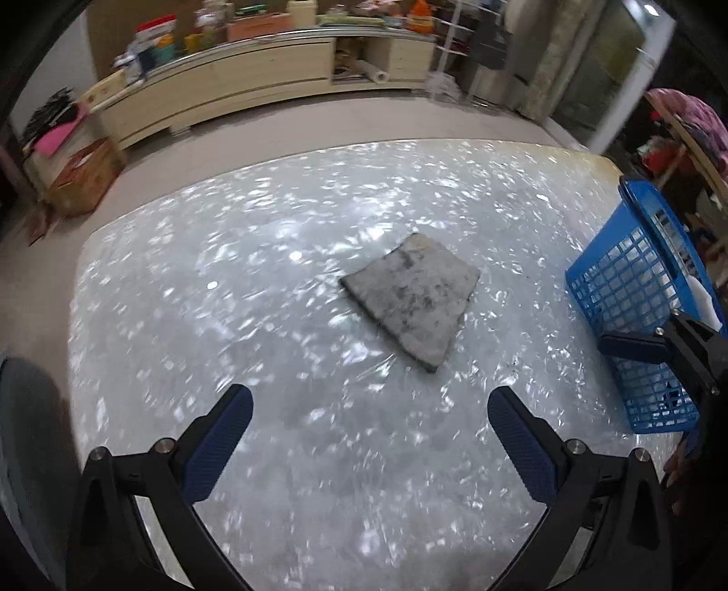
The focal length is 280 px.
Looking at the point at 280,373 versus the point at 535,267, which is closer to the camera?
the point at 280,373

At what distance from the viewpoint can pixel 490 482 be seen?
0.160 meters

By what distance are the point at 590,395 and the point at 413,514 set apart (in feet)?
0.656

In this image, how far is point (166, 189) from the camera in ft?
2.573

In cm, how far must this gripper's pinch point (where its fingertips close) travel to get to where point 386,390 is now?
6.0

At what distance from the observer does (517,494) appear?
156mm

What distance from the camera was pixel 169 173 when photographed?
81.9 centimetres

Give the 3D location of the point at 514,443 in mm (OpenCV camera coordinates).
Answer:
(52, 50, 81)

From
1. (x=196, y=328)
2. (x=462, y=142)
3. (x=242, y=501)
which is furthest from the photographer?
(x=462, y=142)

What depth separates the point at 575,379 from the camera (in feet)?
0.664

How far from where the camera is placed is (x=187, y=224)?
0.724 ft

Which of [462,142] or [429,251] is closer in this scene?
[429,251]

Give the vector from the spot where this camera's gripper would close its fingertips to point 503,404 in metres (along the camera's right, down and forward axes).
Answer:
(0.052, 0.004, -0.038)

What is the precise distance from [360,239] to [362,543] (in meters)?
0.236

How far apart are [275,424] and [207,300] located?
0.357ft

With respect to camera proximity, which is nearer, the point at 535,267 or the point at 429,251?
the point at 429,251

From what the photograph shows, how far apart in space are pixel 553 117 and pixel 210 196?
236.3 centimetres

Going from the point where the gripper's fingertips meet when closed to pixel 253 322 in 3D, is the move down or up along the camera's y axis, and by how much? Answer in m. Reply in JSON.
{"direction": "up", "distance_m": 0.022}

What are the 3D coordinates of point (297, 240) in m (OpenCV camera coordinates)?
(-0.060, -0.054, 0.227)

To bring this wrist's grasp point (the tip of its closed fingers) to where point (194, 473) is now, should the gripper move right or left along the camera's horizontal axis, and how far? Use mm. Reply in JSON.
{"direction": "left", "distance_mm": 50}

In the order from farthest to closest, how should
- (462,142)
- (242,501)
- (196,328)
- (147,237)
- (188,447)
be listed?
1. (462,142)
2. (147,237)
3. (196,328)
4. (242,501)
5. (188,447)

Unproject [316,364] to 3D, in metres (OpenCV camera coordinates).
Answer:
(-0.035, 0.041, 0.185)

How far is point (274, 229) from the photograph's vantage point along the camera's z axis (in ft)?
0.750

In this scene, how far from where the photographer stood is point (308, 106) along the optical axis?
3.558ft

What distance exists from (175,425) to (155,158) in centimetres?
131.5

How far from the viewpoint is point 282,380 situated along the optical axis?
17.7 centimetres

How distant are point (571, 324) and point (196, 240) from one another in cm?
37.1
